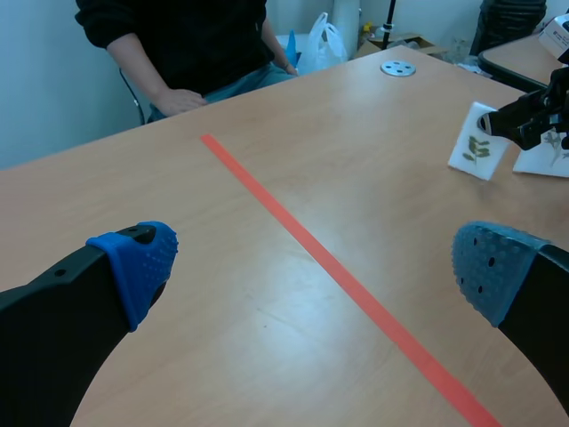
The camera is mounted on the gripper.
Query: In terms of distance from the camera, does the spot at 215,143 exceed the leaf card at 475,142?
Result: yes
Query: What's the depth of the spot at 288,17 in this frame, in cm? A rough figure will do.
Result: 274 centimeters
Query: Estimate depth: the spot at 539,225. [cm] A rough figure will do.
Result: 44 centimeters
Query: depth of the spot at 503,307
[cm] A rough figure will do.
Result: 9 centimeters
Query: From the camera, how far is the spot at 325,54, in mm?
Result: 2168 millimeters
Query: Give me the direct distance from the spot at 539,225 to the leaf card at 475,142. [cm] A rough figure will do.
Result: 14 centimeters
